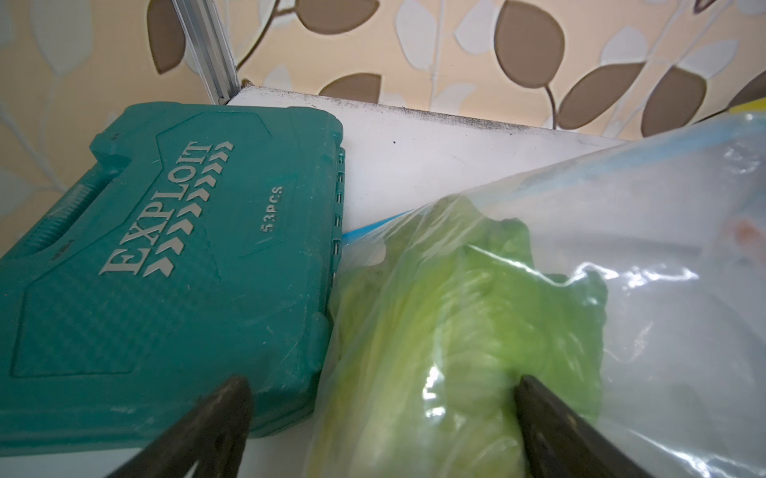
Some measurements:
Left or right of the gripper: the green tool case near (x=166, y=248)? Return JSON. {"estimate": "left"}
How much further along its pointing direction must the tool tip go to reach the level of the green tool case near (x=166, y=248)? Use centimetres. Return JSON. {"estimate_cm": 6.9}
